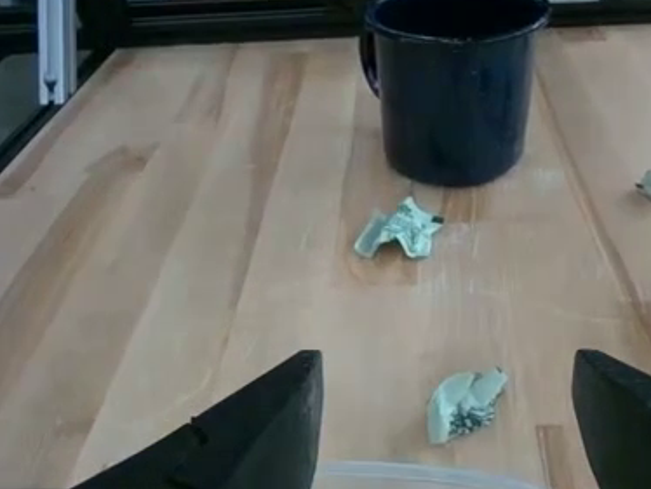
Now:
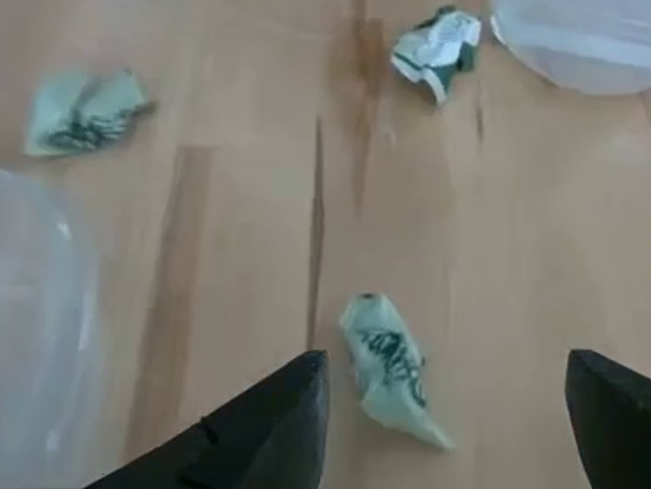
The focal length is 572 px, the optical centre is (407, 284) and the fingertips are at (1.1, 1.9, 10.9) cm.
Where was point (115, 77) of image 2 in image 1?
[489, 373]
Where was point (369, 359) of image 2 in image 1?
out of view
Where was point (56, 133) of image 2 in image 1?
[449, 423]
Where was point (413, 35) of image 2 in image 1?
out of view
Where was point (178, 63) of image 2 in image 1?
[508, 353]
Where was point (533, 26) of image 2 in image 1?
out of view
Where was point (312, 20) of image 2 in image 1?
[598, 307]
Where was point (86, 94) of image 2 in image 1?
[468, 390]
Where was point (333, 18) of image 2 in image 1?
[614, 304]
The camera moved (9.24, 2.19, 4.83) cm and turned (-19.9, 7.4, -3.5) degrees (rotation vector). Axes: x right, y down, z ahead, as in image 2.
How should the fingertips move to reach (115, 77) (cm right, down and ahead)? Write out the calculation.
Match in image 1: (489, 373)
Lens distortion: small
Corrected for the turn = (489, 373) rotated by (19.9, -7.4, 3.5) degrees = (415, 175)
Shift in x = 415 - 115 = 300 px
Pixels from centre = 415 - 407 = 8 px
Depth = (focal length * move right - pixels from centre * move ahead) / shift = (572 * 9.24 - 8 * 4.83) / 300 = (5285.28 - 38.64) / 300 = 5246.64 / 300 = 17.5 cm
Right of the camera = (x - centre x) * depth / focal length = (115 - 407) * 17.5 / 572 = -8.9 cm
Down from the camera = (y - centre y) * depth / focal length = (77 - 284) * 17.5 / 572 = -6.3 cm
From the fingertips = (right, down, depth) - fingertips = (-8.9, -6.3, 17.5) - (1.1, 1.9, 10.9) = (-10.0, -8.2, 6.6) cm
Between the fingers? no
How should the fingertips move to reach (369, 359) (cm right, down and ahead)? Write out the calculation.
Match in image 1: out of view, so can't triangulate
Estimated depth: about 15.2 cm
Right of the camera = (x - centre x) * depth / focal length = (369 - 407) * 15.2 / 572 = -1.0 cm
Down from the camera = (y - centre y) * depth / focal length = (359 - 284) * 15.2 / 572 = 2.0 cm
From the fingertips = (right, down, depth) - fingertips = (-1.0, 2.0, 15.2) - (1.1, 1.9, 10.9) = (-2.1, 0.1, 4.3) cm
Between the fingers? no
